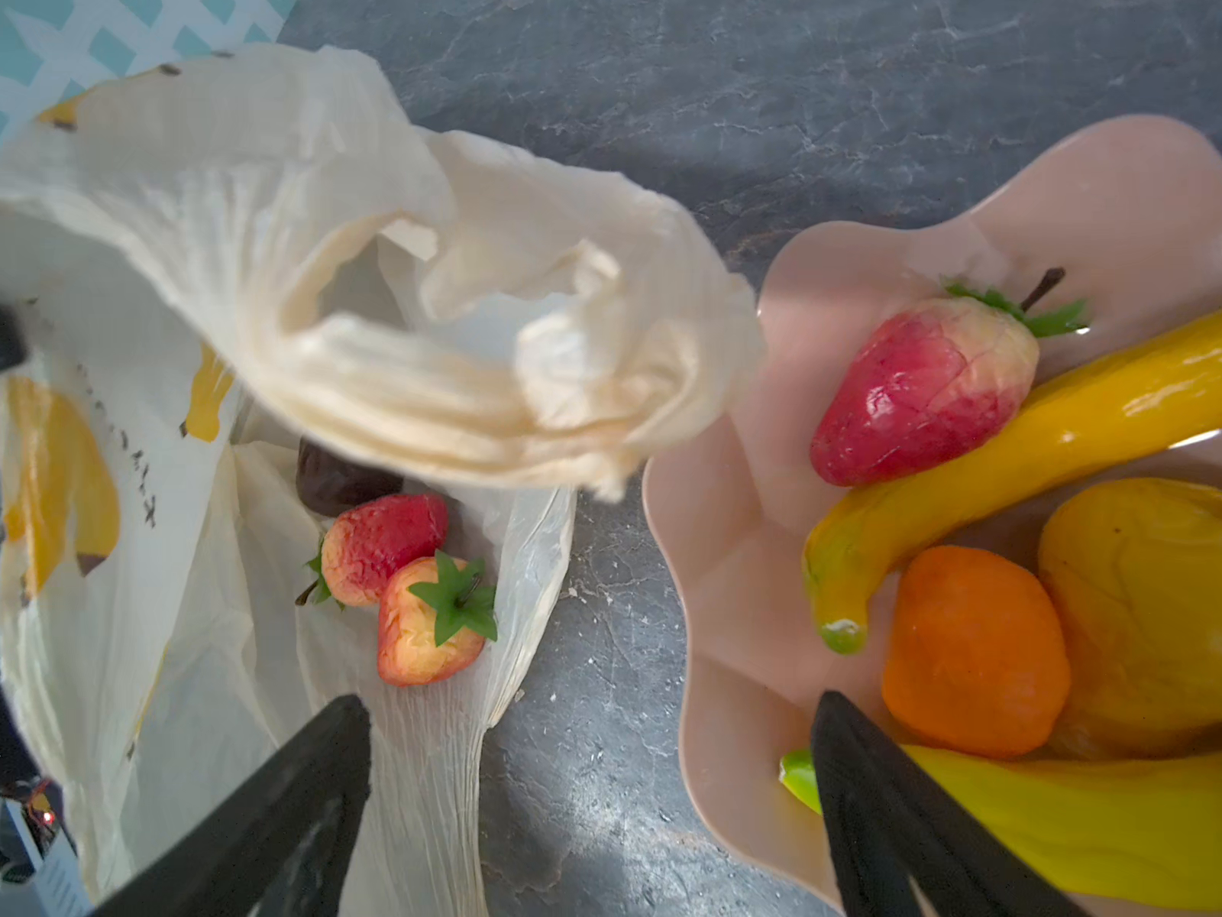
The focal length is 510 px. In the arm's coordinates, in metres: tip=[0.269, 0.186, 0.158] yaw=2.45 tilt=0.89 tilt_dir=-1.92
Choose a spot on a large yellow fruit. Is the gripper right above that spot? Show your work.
Large yellow fruit: pixel (1188, 604)
Spot straight below the gripper: (696, 699)
Error right in the image ≈ 0.130 m
Error up in the image ≈ 0.025 m
Image right, in the arm's axes = (cos(yaw), sin(yaw)) = (cos(2.45), sin(2.45)) = (-0.770, 0.638)
Image up, in the arm's axes = (-sin(yaw), cos(yaw)) = (-0.638, -0.770)
Move = error right × image right + error up × image up = 0.130 × (-0.770, 0.638) + 0.025 × (-0.638, -0.770) = (-0.116, 0.064) m
Goal = tip + move = (0.269, 0.186) + (-0.116, 0.064) = (0.153, 0.250) m
Distance to move = √((-0.116)² + 0.064²) = 0.132 m
Lined up (within 0.02 m)? 0.132 ≥ 0.02, so no
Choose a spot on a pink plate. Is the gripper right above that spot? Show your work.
Pink plate: pixel (725, 556)
Spot straight below the gripper: (696, 699)
Error right in the image ≈ 0.011 m
Error up in the image ≈ 0.047 m
Image right, in the arm's axes = (cos(yaw), sin(yaw)) = (cos(2.45), sin(2.45)) = (-0.770, 0.638)
Image up, in the arm's axes = (-sin(yaw), cos(yaw)) = (-0.638, -0.770)
Move = error right × image right + error up × image up = 0.011 × (-0.770, 0.638) + 0.047 × (-0.638, -0.770) = (-0.038, -0.029) m
Goal = tip + move = (0.269, 0.186) + (-0.038, -0.029) = (0.231, 0.157) m
Distance to move = √((-0.038)² + (-0.029)²) = 0.048 m
Lined up (within 0.02 m)? 0.048 ≥ 0.02, so no
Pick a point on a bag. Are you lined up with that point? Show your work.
Bag: pixel (131, 477)
Spot straight below the gripper: (696, 699)
Error right in the image ≈ -0.169 m
Error up in the image ≈ 0.064 m
Image right, in the arm's axes = (cos(yaw), sin(yaw)) = (cos(2.45), sin(2.45)) = (-0.770, 0.638)
Image up, in the arm's axes = (-sin(yaw), cos(yaw)) = (-0.638, -0.770)
Move = error right × image right + error up × image up = -0.169 × (-0.770, 0.638) + 0.064 × (-0.638, -0.770) = (0.089, -0.157) m
Goal = tip + move = (0.269, 0.186) + (0.089, -0.157) = (0.358, 0.029) m
Distance to move = √(0.089² + (-0.157)²) = 0.180 m
Lined up (within 0.02 m)? 0.180 ≥ 0.02, so no
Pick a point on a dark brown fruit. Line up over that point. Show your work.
Dark brown fruit: pixel (337, 485)
Spot straight below the gripper: (696, 699)
Error right in the image ≈ -0.198 m
Error up in the image ≈ 0.093 m
Image right, in the arm's axes = (cos(yaw), sin(yaw)) = (cos(2.45), sin(2.45)) = (-0.770, 0.638)
Image up, in the arm's axes = (-sin(yaw), cos(yaw)) = (-0.638, -0.770)
Move = error right × image right + error up × image up = -0.198 × (-0.770, 0.638) + 0.093 × (-0.638, -0.770) = (0.093, -0.198) m
Goal = tip + move = (0.269, 0.186) + (0.093, -0.198) = (0.362, -0.012) m
Distance to move = √(0.093² + (-0.198)²) = 0.219 m
Lined up to begin with (within 0.02 m)? 0.219 ≥ 0.02, so no
